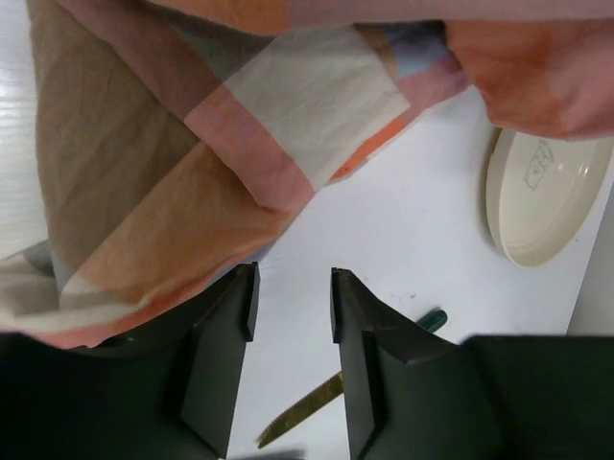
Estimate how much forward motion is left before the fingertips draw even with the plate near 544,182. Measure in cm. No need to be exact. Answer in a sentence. The forward distance from the fingertips along the gripper's axis to the plate near 544,182 is 20 centimeters.
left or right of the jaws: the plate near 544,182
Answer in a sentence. From the hand's current position, the plate near 544,182 is to the right.
